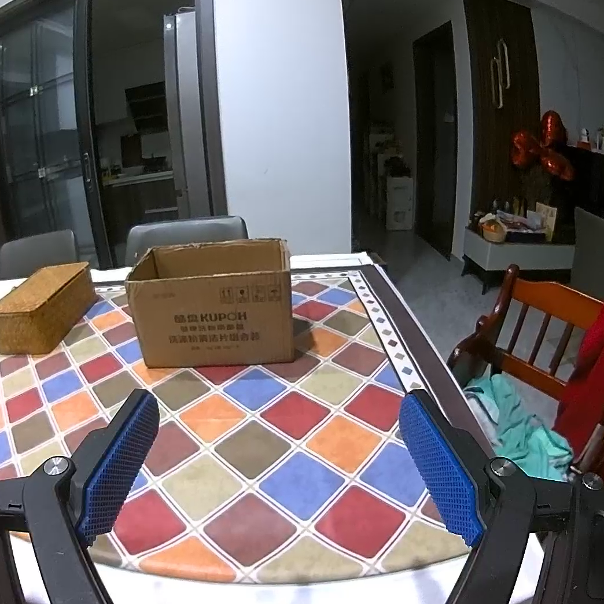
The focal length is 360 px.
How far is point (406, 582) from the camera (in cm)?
21.2
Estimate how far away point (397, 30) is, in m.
2.895
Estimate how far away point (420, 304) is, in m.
2.183
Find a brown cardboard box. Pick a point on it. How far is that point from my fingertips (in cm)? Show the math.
Where the fingertips would meet: pixel (281, 391), depth ≈ 12.9 cm
Brown cardboard box: pixel (217, 302), depth ≈ 47.4 cm
Ahead = object depth - fingertip depth = 47.4 - 12.9 = 34.5 cm
Right of the fingertips ≈ -8.4 cm
Down from the fingertips ≈ -2.3 cm
Total distance = √(ahead² + right² + down²) = √(34.5² + (-8.4)² + (-2.3)²) = 35.6 cm
